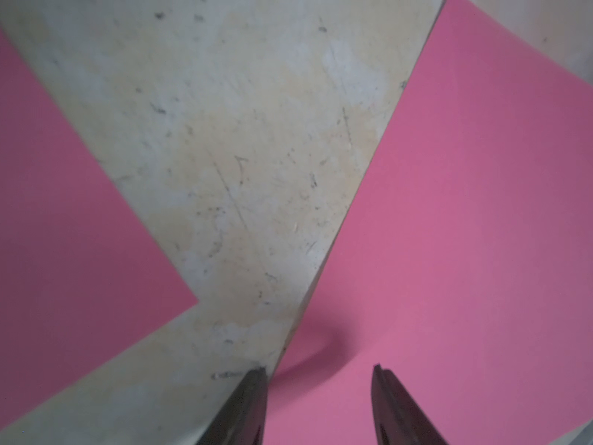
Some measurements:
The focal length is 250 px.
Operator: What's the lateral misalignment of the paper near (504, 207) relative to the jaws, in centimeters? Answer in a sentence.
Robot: The side-to-side move that centers the gripper on the paper near (504, 207) is 9.4 centimeters right.
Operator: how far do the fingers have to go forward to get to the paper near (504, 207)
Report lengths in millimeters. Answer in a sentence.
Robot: In the pointing direction, the distance still to close between the jaws and the paper near (504, 207) is 49 millimeters.
